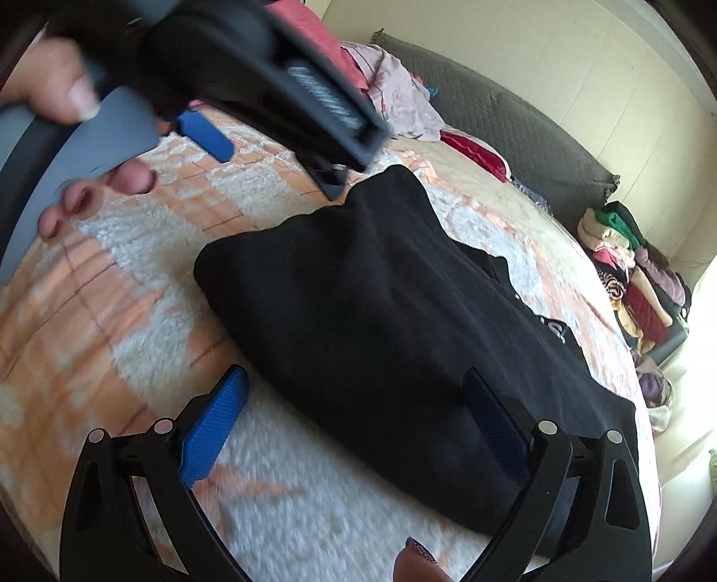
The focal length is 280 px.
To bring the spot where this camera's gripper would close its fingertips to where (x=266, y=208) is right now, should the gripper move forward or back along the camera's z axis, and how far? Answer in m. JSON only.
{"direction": "forward", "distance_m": 0.074}

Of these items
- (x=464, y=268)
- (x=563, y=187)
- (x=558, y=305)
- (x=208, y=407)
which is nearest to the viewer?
(x=208, y=407)

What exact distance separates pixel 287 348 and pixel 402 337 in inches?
1.95

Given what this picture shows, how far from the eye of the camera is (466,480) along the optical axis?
8.7 centimetres

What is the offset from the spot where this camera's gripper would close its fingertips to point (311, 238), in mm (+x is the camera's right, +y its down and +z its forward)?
(-25, -66, 14)

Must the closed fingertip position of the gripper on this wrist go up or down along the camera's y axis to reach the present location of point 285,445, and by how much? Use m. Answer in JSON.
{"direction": "down", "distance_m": 0.025}

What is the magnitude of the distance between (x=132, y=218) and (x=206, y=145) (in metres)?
0.071

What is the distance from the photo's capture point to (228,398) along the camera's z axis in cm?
8.7

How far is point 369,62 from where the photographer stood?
1.984 ft

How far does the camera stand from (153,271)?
0.119m

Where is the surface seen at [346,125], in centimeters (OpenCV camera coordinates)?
(-0.3, -5.2, 7.3)

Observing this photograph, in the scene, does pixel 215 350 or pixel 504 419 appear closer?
pixel 504 419

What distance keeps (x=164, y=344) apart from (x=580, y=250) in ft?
4.987

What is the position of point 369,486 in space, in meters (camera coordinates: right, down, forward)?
(0.006, 0.082, 0.096)

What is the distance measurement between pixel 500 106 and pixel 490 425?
83.82 inches

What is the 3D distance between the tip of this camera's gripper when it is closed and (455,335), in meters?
0.051

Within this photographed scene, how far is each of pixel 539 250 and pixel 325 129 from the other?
640 millimetres

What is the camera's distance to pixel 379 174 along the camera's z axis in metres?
0.222

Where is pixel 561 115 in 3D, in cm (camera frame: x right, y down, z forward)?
(155.7, -135.4, 131.0)

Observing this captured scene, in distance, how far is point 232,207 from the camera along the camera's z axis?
0.617 ft

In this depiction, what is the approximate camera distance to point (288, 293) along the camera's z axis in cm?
11.8

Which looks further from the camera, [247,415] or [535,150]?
[535,150]

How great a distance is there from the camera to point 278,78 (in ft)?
0.185

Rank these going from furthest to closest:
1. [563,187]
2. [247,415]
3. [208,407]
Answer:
1. [563,187]
2. [247,415]
3. [208,407]

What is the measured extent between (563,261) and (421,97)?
113.8 cm

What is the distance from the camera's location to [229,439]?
0.088 metres
